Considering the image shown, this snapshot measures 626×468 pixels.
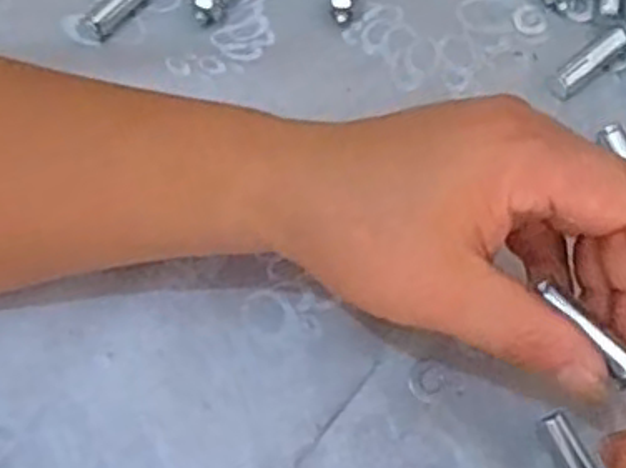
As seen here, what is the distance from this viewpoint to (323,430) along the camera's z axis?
358mm

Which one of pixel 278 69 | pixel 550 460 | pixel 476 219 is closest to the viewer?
pixel 476 219

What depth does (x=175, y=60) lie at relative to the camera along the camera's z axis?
0.410 m

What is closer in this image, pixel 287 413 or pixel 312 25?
pixel 287 413

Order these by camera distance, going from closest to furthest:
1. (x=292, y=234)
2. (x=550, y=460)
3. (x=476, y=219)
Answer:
(x=476, y=219)
(x=292, y=234)
(x=550, y=460)

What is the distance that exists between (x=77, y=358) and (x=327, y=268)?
116mm

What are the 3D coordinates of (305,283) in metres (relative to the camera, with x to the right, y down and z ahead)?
(-0.003, 0.019, 0.378)

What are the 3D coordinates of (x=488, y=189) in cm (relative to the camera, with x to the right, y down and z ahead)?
(5.2, -1.3, 27.8)

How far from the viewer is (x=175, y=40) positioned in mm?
417

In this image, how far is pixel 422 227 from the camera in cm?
28.6

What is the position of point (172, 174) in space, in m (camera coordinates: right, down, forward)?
(-0.046, -0.020, 0.314)

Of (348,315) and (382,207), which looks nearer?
(382,207)

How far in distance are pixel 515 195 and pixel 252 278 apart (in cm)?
13.4

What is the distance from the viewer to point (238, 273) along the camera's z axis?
37.9 cm

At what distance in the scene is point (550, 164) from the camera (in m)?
0.274

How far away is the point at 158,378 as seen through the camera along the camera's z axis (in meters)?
0.366

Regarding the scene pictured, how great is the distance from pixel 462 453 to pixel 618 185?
0.132 m

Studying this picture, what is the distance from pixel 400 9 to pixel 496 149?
166 millimetres

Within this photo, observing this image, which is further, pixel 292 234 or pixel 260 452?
pixel 260 452

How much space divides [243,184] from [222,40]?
12.5 cm

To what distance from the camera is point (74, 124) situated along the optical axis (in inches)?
12.52

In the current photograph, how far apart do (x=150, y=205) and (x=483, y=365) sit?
143mm

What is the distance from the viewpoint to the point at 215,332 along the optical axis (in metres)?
0.372
